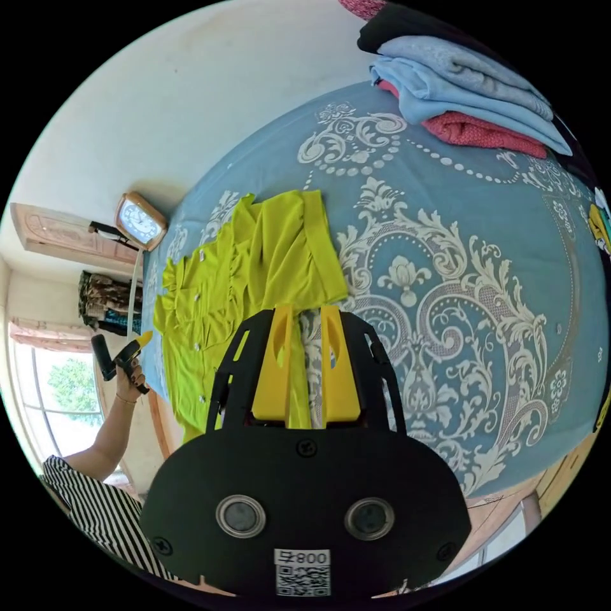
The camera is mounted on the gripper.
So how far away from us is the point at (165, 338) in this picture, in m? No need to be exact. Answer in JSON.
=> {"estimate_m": 0.49}
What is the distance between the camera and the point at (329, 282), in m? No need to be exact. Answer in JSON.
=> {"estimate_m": 0.23}
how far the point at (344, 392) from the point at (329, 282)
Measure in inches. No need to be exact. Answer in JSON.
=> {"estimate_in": 7}
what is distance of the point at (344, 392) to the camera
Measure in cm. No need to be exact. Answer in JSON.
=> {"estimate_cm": 7}
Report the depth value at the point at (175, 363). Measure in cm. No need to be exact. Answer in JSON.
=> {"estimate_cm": 47}
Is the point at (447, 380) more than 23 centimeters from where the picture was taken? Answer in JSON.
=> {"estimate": false}
